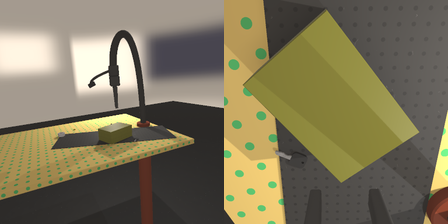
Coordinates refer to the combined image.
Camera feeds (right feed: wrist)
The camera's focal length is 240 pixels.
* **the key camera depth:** 14.1 inches.
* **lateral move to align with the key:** 2.3 inches left.
